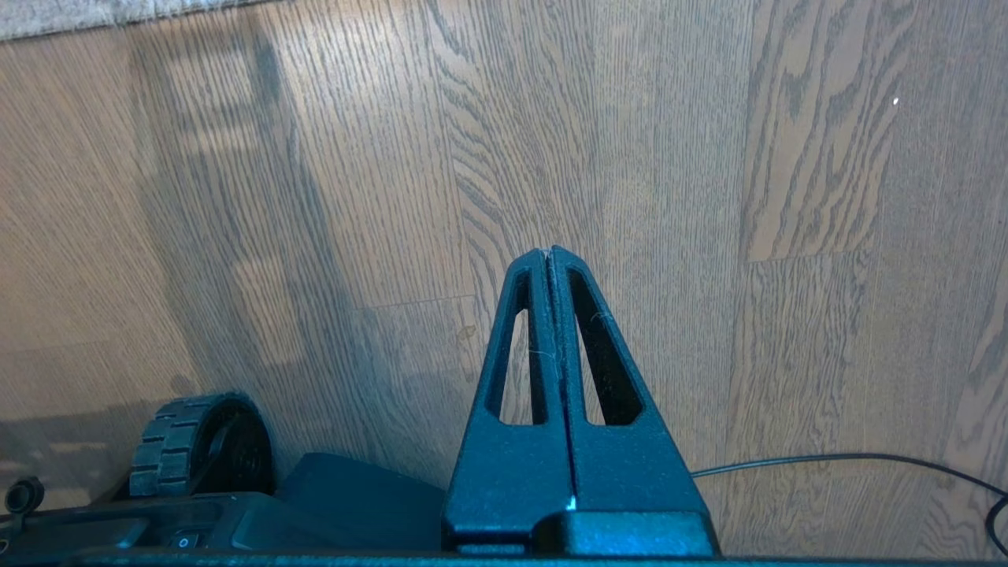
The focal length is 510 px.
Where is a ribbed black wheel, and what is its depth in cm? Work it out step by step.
Location: (205, 428)
Opposite edges: (137, 447), (268, 441)
Size in the image = sqrt((268 - 137)^2 + (447 - 441)^2) = 131 px
Real size ≈ 12.1 cm
Depth = focal length * real size / size in the image = 510 * 12.1 / 131 = 47.1 cm
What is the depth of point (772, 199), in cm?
45.0
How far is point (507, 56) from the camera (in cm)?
40.7
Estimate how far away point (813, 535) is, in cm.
61.9
